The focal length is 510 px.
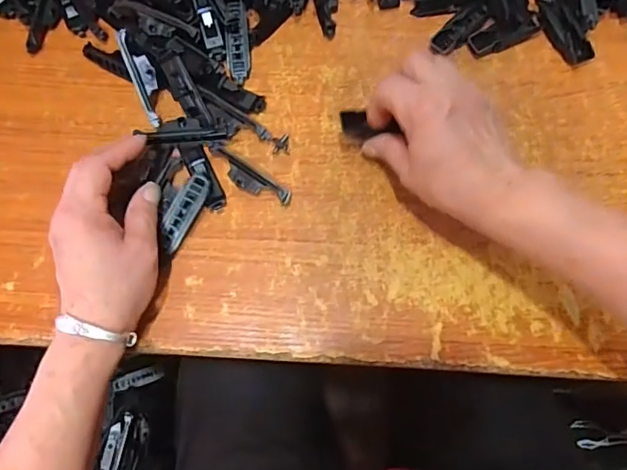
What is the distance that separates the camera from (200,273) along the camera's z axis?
0.393 metres

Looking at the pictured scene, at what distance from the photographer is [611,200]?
1.356 feet

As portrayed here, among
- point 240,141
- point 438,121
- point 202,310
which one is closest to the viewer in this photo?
point 438,121

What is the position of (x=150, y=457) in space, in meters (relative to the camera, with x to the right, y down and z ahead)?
(-0.214, 0.290, 0.667)

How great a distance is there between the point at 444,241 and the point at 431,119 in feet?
0.363

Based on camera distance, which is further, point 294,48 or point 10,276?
point 294,48

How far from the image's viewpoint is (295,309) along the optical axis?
1.271 feet

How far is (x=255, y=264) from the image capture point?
39.7cm

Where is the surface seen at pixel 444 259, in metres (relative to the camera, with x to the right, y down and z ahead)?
(0.100, 0.019, 0.400)

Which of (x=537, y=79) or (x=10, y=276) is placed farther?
(x=537, y=79)

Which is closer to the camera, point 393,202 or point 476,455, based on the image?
point 393,202

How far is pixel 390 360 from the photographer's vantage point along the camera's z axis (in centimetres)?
37.9

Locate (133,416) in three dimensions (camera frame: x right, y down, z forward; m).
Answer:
(-0.237, 0.238, 0.669)

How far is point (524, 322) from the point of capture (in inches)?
15.23

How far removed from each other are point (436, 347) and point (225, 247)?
176 millimetres

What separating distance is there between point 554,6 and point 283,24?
0.237m

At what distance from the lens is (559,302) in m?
0.390

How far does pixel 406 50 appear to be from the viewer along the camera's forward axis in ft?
1.478

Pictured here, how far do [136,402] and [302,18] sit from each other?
0.530 meters

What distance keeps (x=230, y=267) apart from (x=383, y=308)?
0.396 feet

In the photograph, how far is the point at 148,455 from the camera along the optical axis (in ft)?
2.188

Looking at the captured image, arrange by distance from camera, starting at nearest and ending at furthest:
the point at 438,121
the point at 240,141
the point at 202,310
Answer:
the point at 438,121 → the point at 202,310 → the point at 240,141

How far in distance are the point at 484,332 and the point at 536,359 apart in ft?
0.124
